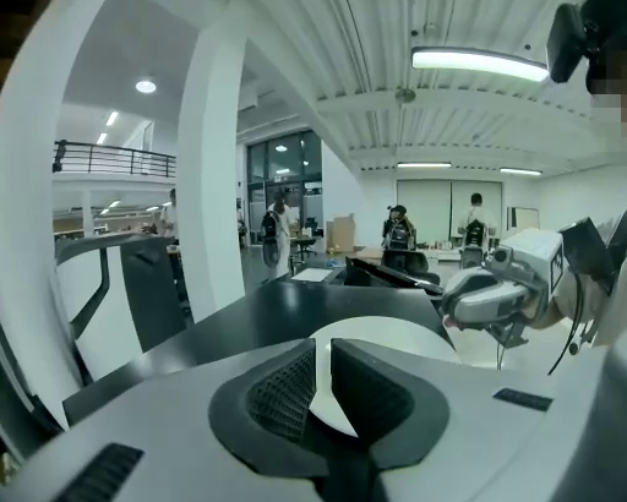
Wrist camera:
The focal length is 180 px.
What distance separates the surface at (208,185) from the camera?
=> Around 88.0 cm.
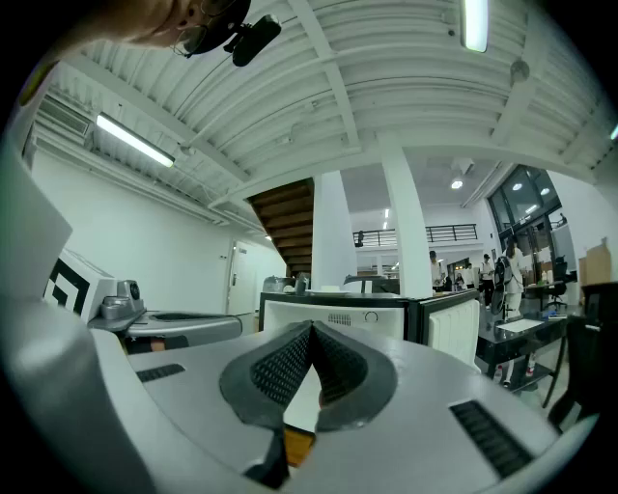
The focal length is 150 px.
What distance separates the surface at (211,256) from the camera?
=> Around 376.8 cm.
